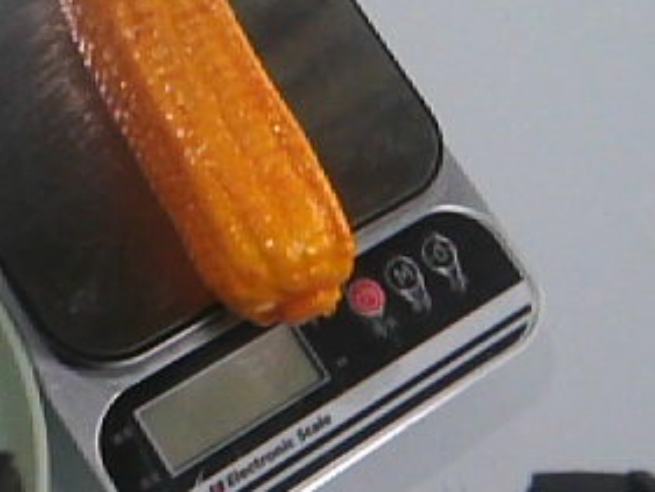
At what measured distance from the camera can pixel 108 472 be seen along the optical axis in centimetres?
30.3

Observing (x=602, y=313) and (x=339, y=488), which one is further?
(x=602, y=313)

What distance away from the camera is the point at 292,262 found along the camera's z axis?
283 millimetres

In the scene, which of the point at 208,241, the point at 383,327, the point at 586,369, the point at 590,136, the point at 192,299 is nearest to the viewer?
the point at 208,241

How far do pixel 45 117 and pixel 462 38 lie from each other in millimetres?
164

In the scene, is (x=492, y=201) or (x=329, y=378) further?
(x=492, y=201)

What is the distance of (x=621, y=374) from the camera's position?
38.5 cm

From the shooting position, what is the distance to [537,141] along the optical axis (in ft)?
1.34

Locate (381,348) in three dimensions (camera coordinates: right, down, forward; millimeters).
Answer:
(16, 30, 336)

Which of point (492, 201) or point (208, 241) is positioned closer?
point (208, 241)

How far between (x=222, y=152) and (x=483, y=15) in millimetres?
168

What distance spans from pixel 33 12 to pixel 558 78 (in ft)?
0.63

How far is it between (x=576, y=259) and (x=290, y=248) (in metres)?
0.15

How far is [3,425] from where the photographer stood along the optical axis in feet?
0.99

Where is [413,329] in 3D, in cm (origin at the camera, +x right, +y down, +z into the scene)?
(2.6, 2.5, 34.2)

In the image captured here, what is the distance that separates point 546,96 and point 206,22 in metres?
0.16

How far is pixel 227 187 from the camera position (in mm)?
285

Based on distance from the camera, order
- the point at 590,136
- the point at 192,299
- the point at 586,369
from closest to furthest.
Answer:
1. the point at 192,299
2. the point at 586,369
3. the point at 590,136

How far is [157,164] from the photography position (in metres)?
0.30

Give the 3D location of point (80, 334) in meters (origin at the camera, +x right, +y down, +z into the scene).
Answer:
(-0.065, 0.023, 0.300)

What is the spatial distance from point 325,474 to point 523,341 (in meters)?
0.08

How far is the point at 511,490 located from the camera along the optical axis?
36.0 centimetres

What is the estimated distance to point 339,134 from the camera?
0.34 meters
